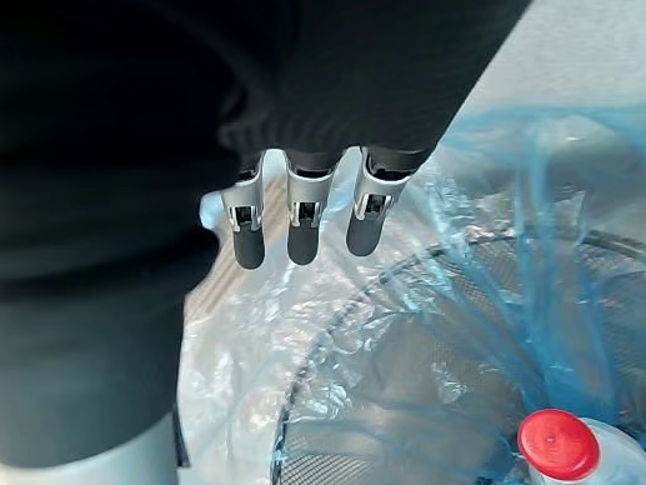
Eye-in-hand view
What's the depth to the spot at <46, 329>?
0.050 meters
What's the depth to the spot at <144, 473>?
0.065 meters
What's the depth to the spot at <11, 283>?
0.046 meters
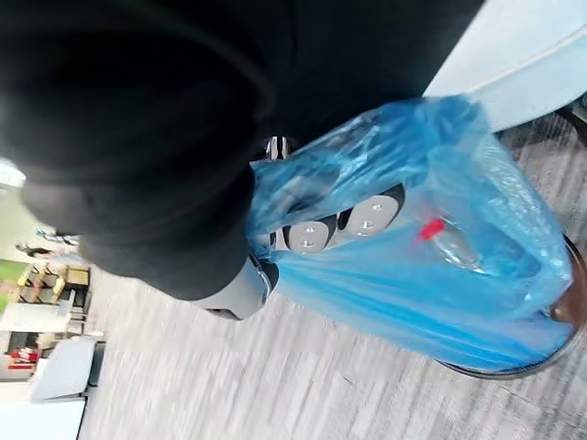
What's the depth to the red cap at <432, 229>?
0.142 meters
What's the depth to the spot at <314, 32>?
0.050 meters
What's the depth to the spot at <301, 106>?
0.069 meters
